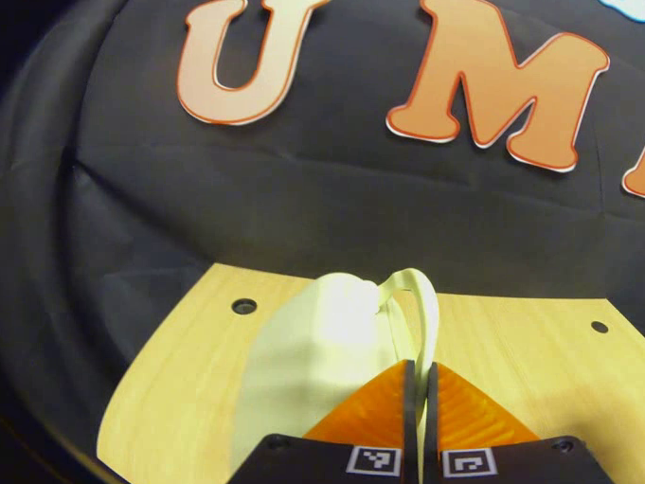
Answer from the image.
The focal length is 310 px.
Operator: For this image, determine the depth of the spot at pixel x=343, y=93. (Unit: cm) A rough figure will do. Answer in a sentence.
Robot: The spot at pixel x=343, y=93 sits about 47 cm away.
Operator: Let me know the depth of the spot at pixel x=395, y=226. (Unit: cm) A rough figure will do. Tell me briefly.
Robot: About 61 cm from the camera.
Operator: Relative to the camera, is the spot at pixel x=192, y=399 farther off than the spot at pixel x=378, y=430?
Robot: yes
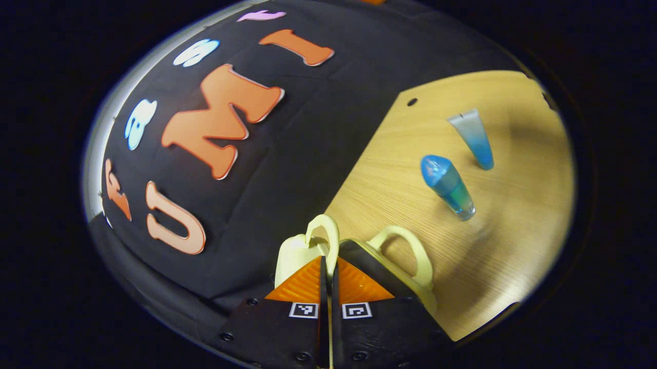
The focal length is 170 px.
Operator: For this image, determine the depth of the spot at pixel x=463, y=177. (Unit: cm) A rough figure will do. Answer in a sentence.
Robot: The spot at pixel x=463, y=177 sits about 25 cm away.
Operator: Let me know the depth of the spot at pixel x=373, y=214. (Unit: cm) A rough figure will do. Tell me briefly.
Robot: About 45 cm from the camera.
Operator: Relative to the camera, is the spot at pixel x=304, y=221 farther off than the spot at pixel x=305, y=271?
Robot: yes
